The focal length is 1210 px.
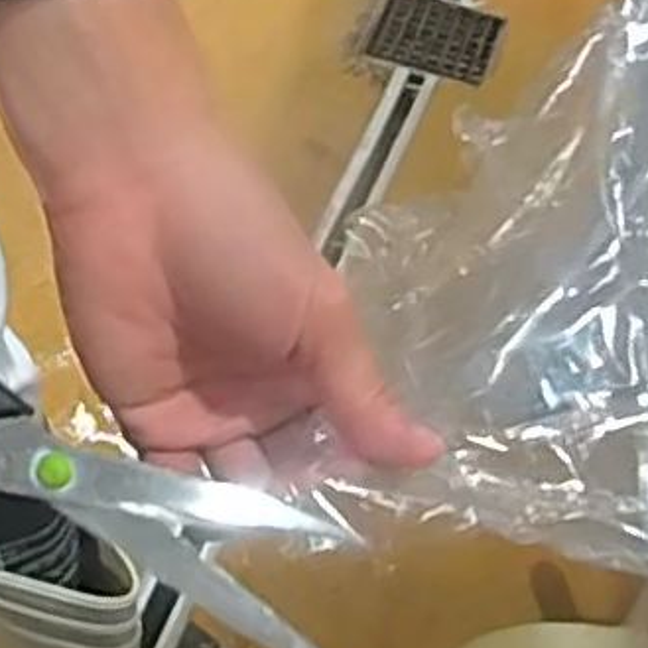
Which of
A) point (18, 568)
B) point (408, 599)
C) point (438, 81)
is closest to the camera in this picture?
point (18, 568)

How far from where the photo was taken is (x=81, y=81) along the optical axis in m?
0.335

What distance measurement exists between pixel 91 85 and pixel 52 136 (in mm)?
18

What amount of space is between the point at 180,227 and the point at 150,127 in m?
0.029

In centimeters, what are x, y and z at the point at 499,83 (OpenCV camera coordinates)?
(27.9, -38.1, 195.9)

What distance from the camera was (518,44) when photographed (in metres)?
2.015

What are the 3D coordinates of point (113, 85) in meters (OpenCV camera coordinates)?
(-0.058, -0.065, 0.338)

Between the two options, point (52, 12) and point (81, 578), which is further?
point (81, 578)

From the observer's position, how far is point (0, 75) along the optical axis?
13.41 inches

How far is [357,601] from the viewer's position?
1266mm

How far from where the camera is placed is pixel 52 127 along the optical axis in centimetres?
33.9

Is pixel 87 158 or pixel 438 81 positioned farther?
pixel 438 81

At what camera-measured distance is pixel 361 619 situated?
1249mm

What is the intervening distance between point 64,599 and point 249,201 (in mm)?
546

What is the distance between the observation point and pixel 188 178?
13.48 inches

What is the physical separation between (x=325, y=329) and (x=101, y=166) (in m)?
0.078

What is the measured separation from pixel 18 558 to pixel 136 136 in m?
0.551

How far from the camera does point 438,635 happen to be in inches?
47.75

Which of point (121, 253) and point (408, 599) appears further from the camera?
point (408, 599)

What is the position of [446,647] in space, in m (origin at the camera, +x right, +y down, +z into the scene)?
(0.123, 0.323, 1.192)

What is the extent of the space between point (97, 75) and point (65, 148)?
0.022 metres

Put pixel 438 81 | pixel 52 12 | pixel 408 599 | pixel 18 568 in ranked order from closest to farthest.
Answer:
1. pixel 52 12
2. pixel 18 568
3. pixel 408 599
4. pixel 438 81

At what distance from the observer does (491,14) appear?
2.049 metres
